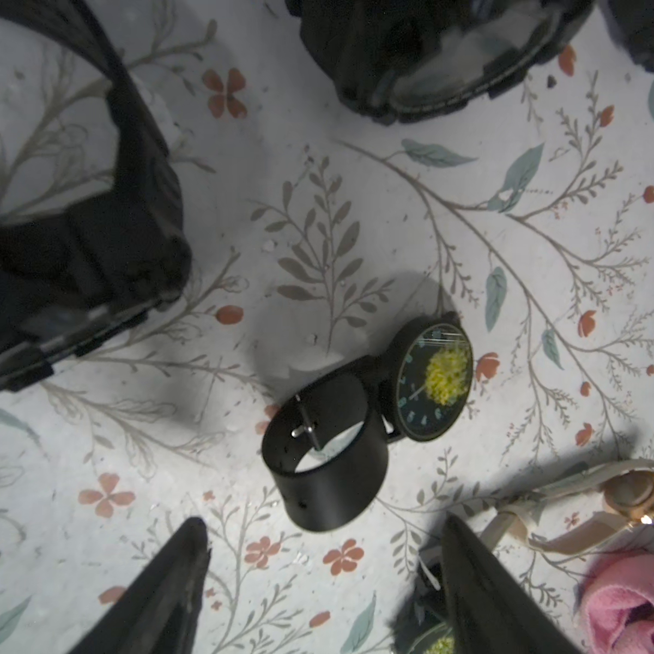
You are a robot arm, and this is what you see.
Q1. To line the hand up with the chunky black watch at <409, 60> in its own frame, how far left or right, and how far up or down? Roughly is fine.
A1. right: 2cm, up: 10cm

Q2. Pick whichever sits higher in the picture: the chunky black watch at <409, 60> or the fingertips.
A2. the chunky black watch at <409, 60>

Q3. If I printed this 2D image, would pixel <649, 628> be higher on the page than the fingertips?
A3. no

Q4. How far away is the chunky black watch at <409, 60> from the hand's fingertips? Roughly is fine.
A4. 10cm

